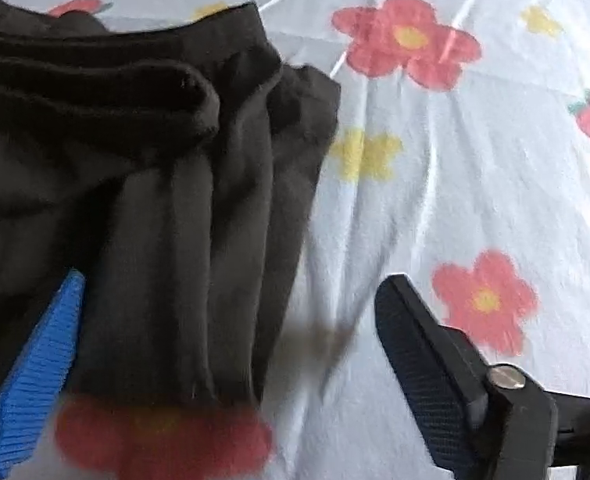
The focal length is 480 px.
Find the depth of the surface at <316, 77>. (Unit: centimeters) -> 16.9
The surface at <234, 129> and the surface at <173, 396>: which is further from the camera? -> surface at <234, 129>
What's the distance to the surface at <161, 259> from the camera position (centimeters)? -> 12.0
